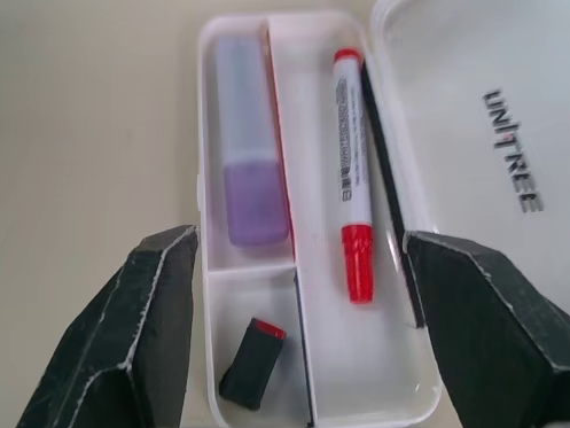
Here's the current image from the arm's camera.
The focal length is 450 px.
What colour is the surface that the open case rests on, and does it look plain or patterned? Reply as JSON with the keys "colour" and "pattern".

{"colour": "beige", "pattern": "plain"}

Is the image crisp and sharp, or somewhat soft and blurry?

Somewhat soft and blurry

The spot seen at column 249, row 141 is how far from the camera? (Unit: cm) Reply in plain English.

The camera is 21.3 cm from the spot seen at column 249, row 141.

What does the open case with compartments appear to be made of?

White plastic

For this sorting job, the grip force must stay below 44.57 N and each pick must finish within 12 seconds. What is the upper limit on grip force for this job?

The grip force must stay below 44.57 N.

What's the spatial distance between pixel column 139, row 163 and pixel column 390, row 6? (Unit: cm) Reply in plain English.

15.0 cm or so.

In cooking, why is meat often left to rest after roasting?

Resting helps the meat hold on to its juices when it is cut.

